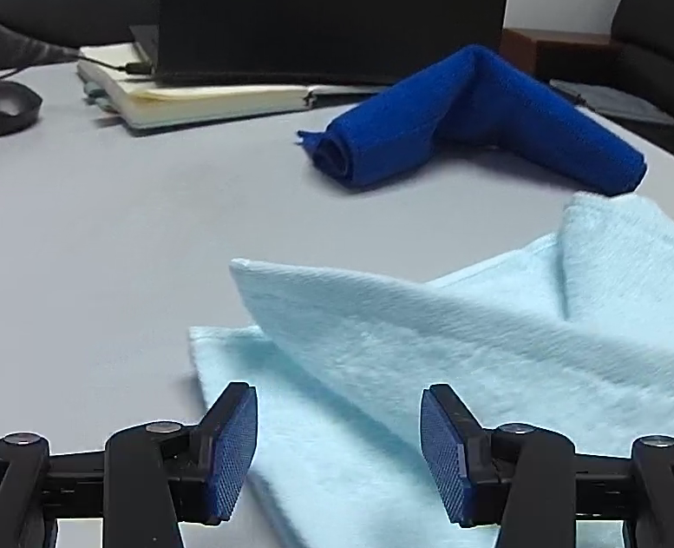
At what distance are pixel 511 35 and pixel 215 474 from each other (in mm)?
2209

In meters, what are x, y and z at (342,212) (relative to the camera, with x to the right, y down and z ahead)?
(0.003, -0.034, 0.362)

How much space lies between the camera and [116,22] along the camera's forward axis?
0.866m

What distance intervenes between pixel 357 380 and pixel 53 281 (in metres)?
0.160

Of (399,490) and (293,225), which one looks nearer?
(399,490)

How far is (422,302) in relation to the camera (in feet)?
0.659

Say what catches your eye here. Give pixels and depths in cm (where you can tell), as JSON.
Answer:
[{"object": "light blue towel", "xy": [542, 355]}, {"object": "rolled dark blue towel", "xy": [464, 121], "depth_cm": 42.5}]

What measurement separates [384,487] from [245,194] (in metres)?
0.224

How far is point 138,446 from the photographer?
98 millimetres

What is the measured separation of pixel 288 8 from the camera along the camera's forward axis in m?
0.470

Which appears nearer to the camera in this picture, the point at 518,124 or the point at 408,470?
the point at 408,470

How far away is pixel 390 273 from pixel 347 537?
0.518 ft

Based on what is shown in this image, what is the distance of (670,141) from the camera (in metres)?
1.775

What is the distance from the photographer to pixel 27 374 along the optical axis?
9.04 inches

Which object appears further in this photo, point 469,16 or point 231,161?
point 469,16

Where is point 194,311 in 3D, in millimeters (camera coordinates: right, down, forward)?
(-61, 16, 274)

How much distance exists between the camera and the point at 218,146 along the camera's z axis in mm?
435

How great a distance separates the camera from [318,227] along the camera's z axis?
34.6 centimetres
